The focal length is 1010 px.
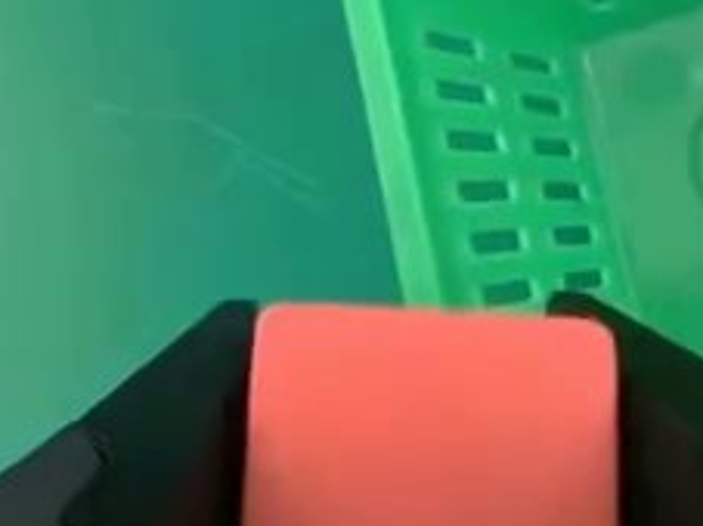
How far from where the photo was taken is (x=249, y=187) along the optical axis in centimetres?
19.8

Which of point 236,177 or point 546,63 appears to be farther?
point 236,177

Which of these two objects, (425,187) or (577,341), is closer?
(577,341)

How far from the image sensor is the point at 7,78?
227 mm

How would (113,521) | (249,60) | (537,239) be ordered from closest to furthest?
1. (113,521)
2. (537,239)
3. (249,60)

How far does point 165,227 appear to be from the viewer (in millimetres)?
208

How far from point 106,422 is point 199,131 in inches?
5.25

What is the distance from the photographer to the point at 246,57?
19.7cm

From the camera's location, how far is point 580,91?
0.544ft

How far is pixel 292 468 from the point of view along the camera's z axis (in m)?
0.083

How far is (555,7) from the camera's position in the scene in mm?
154

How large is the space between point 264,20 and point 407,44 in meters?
0.074

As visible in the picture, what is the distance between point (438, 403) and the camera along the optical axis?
83mm

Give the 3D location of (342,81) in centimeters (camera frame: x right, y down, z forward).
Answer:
(-0.2, -3.4, 18.7)

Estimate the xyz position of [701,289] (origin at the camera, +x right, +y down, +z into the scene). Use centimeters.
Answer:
(5.4, 0.4, 15.9)

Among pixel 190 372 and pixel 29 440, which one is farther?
pixel 29 440

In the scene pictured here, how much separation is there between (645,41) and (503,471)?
0.100 m

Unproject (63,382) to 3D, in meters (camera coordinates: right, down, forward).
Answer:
(-0.064, 0.026, 0.222)

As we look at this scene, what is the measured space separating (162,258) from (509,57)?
0.091 m

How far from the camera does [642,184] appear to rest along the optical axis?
162 millimetres

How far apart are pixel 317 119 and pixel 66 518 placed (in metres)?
0.136

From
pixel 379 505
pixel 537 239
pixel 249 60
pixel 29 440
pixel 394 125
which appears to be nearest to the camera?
pixel 379 505

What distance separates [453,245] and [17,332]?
13.7 cm
